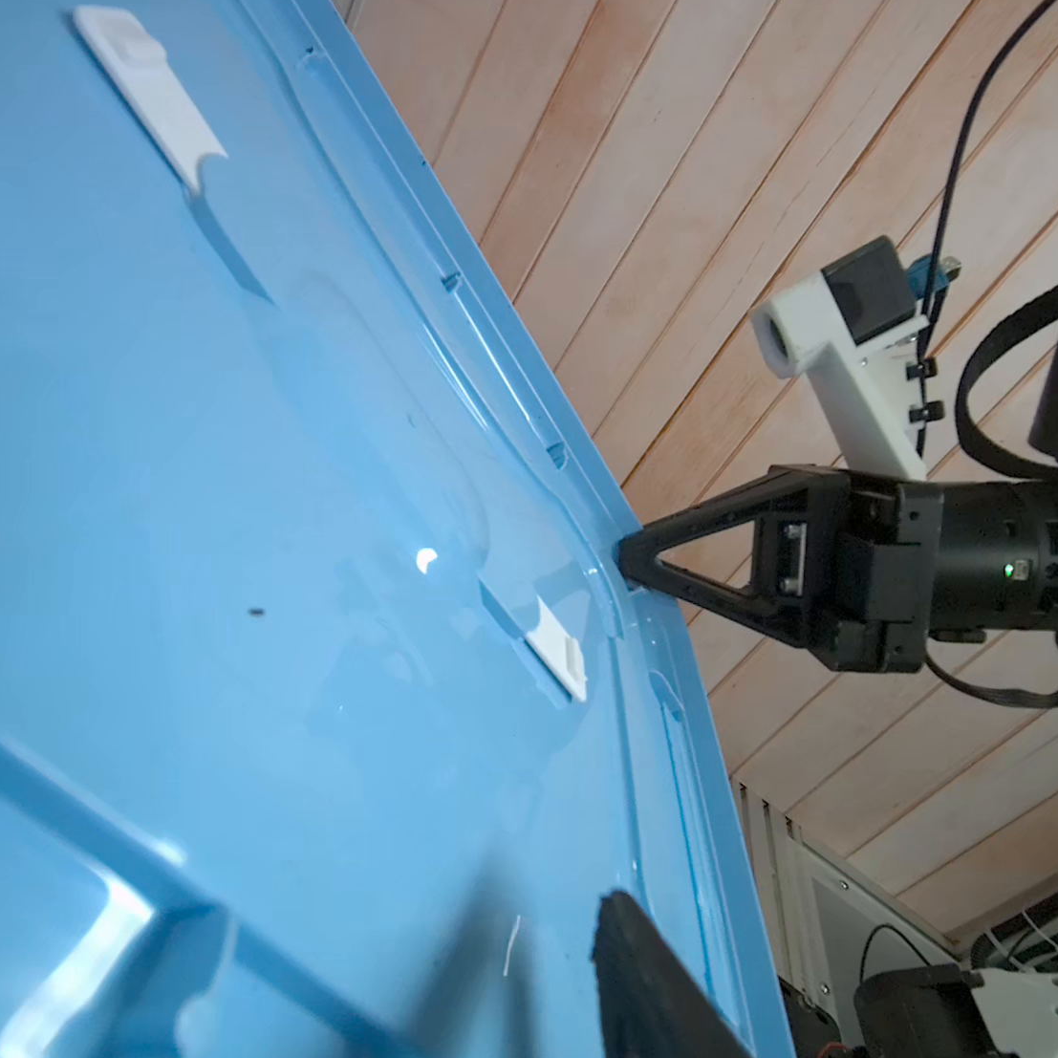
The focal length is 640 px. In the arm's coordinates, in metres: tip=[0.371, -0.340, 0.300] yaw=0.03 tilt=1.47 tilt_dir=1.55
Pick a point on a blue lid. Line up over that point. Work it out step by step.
Blue lid: pixel (76, 775)
Spot straight below the gripper: (431, 936)
Gap right in the image ≈ -0.048 m
Gap up in the image ≈ -0.014 m (measured in the arm's xy plane; from this camera angle, the point appears above the landing spot)
Image right, in the arm's axes = (cos(yaw), sin(yaw)) = (cos(0.03), sin(0.03)) = (1.000, 0.030)
Image up, in the arm's axes = (-sin(yaw), cos(yaw)) = (-0.030, 1.000)
Move = gap right × image right + gap up × image up = -0.048 × (1.000, 0.030) + (-0.014) × (-0.030, 1.000) = (-0.048, -0.015) m
Target = tip + move = (0.371, -0.340) + (-0.048, -0.015) = (0.323, -0.355) m
Length of the move = √((-0.048)² + (-0.015)²) = 0.050 m
Already lined up (within 0.02 m)? 0.050 ≥ 0.02, so no
